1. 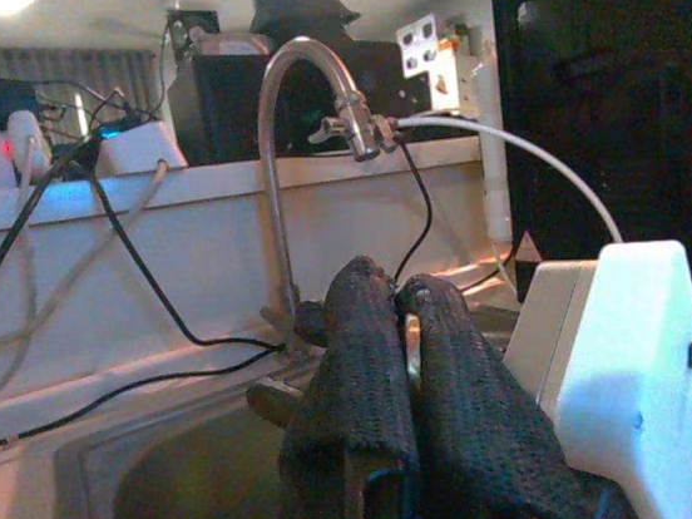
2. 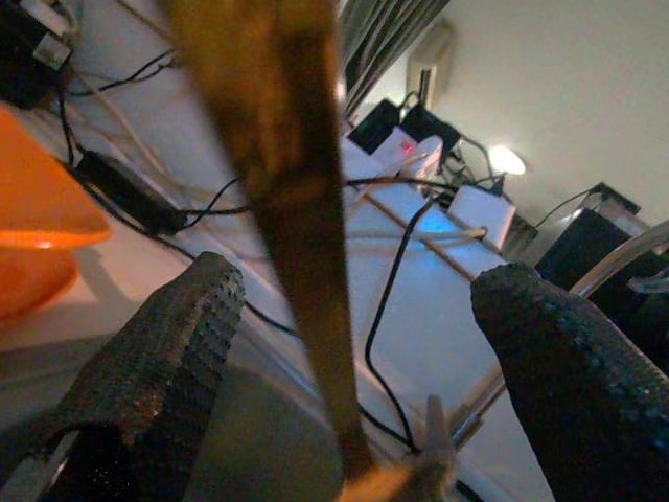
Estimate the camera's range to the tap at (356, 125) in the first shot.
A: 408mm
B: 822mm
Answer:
A
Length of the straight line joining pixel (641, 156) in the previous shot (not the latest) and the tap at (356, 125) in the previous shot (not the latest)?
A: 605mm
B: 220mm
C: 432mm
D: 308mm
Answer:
D
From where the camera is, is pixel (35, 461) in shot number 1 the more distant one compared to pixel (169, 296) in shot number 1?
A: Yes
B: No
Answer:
B
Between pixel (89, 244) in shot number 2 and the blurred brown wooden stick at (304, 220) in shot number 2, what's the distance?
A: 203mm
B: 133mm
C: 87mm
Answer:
A
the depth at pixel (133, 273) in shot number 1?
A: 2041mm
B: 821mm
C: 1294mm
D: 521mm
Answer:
D
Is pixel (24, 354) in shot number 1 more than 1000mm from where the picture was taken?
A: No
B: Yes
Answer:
A
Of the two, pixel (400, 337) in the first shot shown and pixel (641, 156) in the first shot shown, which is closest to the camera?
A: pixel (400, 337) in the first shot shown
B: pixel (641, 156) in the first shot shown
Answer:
A
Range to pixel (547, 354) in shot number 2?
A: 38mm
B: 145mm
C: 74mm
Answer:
C
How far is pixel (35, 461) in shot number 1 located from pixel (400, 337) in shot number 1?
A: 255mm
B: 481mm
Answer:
B
